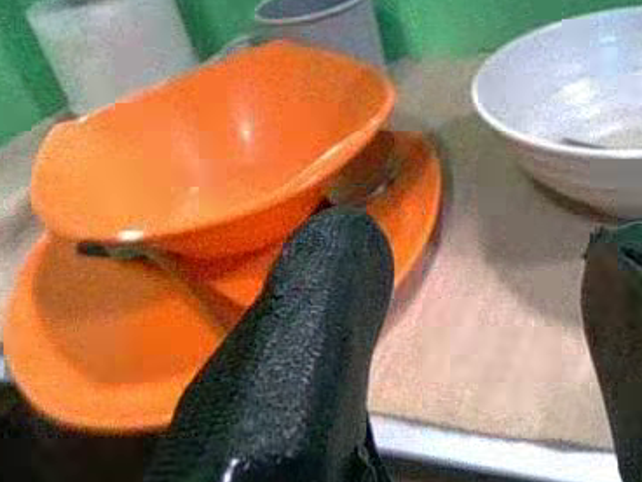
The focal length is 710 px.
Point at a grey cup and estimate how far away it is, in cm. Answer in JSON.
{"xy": [321, 18], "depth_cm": 43.0}
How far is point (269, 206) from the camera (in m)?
0.287
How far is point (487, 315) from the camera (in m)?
0.292
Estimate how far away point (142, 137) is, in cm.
40.1
